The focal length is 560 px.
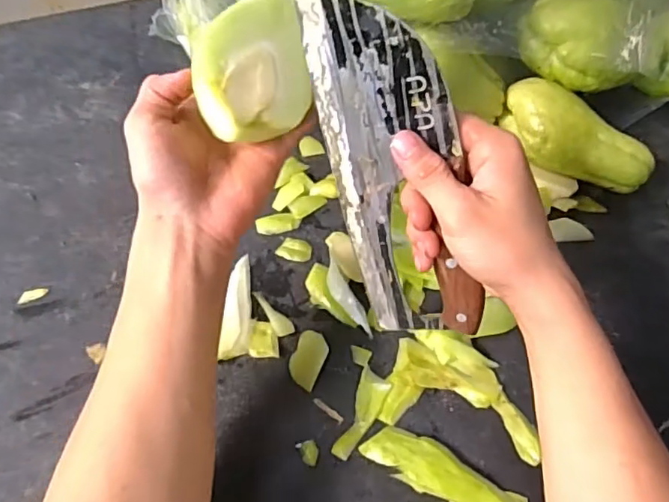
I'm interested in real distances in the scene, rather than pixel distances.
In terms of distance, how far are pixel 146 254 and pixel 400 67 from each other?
0.599 feet

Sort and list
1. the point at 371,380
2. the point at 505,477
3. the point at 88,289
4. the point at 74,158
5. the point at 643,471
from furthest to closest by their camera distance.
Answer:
the point at 74,158, the point at 88,289, the point at 371,380, the point at 505,477, the point at 643,471

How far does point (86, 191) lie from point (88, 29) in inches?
10.00

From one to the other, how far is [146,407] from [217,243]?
102mm

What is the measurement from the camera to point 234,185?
0.35m

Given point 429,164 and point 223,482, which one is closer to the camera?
point 429,164

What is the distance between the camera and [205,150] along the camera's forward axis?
1.170 feet

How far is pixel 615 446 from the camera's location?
0.30 meters

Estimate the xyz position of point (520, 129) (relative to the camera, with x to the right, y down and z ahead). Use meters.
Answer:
(0.173, -0.113, 0.510)

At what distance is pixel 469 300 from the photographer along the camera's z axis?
0.36m

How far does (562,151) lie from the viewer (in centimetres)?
48.9

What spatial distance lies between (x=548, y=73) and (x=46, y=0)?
1243 millimetres

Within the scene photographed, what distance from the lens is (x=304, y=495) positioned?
0.37 meters

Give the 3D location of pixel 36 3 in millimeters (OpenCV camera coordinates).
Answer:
(-669, -558, 1319)

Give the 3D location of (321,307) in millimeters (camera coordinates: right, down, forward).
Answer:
(-10, 47, 462)

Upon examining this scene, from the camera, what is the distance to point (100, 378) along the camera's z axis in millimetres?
320

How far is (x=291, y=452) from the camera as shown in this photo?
389 millimetres

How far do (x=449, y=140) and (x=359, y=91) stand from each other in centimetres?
6.0

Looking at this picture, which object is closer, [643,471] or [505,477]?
[643,471]

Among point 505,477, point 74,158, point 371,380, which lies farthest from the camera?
point 74,158

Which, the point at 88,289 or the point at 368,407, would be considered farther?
the point at 88,289

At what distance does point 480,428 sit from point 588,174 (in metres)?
0.26

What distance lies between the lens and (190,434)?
304 millimetres
